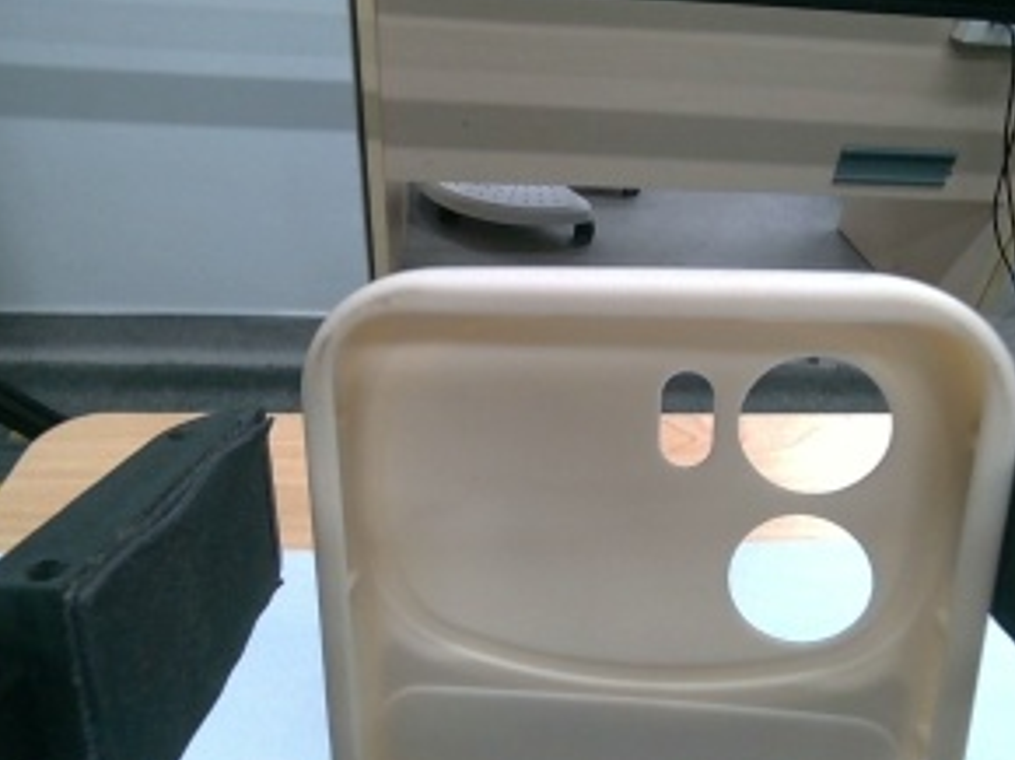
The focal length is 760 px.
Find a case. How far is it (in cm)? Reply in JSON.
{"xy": [561, 677], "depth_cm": 9.3}
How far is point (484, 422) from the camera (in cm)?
8.1
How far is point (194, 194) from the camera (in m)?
1.225
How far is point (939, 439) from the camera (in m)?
0.083
